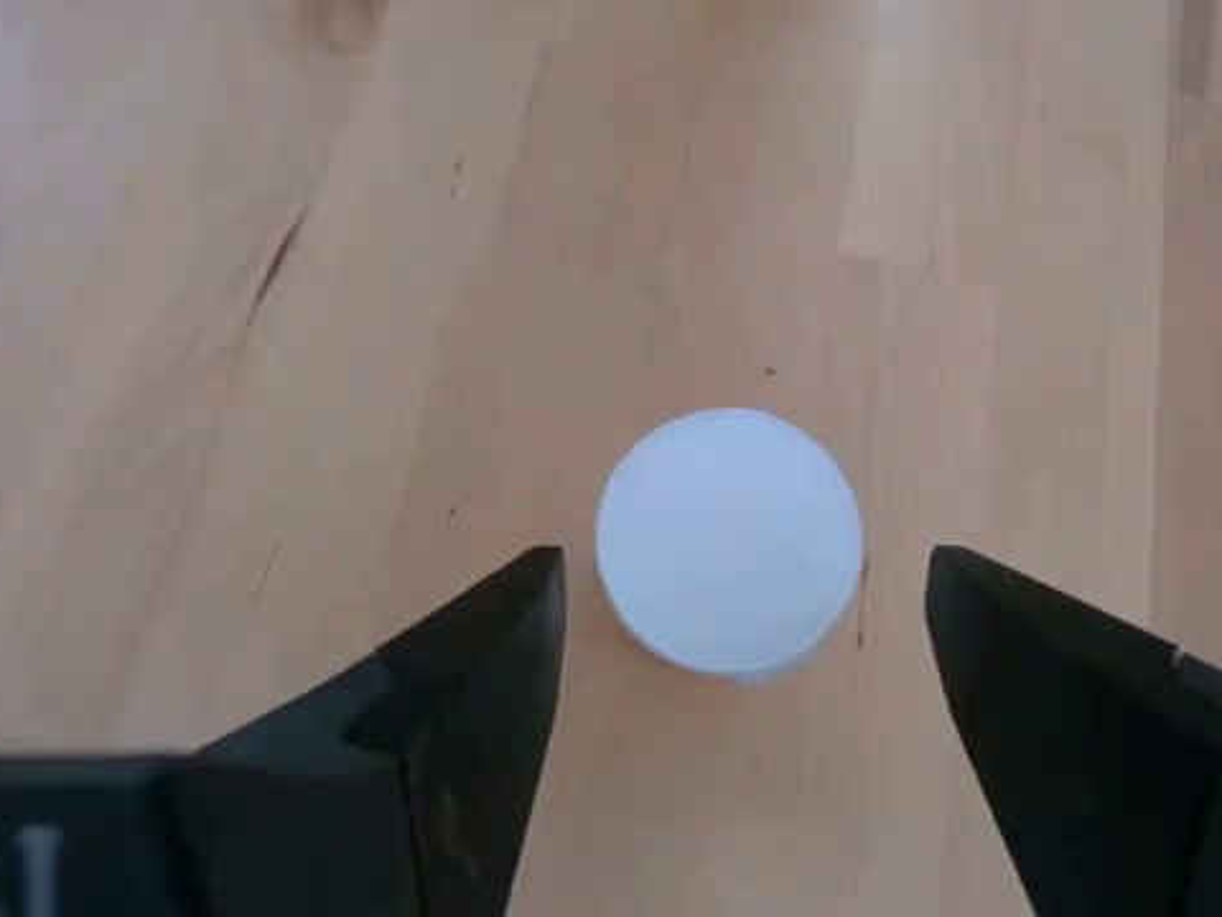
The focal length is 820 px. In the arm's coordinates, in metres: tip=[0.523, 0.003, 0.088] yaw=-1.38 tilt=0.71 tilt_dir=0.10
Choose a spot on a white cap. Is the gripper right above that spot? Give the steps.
White cap: pixel (729, 523)
Going straight down, the gripper lands at: (727, 620)
Offset right in the image ~ 0.001 m
Offset up in the image ~ 0.015 m
Image right, in the arm's axes = (cos(yaw), sin(yaw)) = (cos(-1.38), sin(-1.38)) = (0.190, -0.982)
Image up, in the arm's axes = (-sin(yaw), cos(yaw)) = (0.982, 0.190)
Move = offset right * image right + offset up * image up = 0.001 * (0.190, -0.982) + 0.015 * (0.982, 0.190) = (0.015, 0.002) m
Goal = tip + move = (0.523, 0.003) + (0.015, 0.002) = (0.538, 0.005) m
Length of the move = sqrt(0.015**2 + 0.002**2) = 0.015 m
Lined up (within 0.02 m)? 0.015 < 0.02, so yes
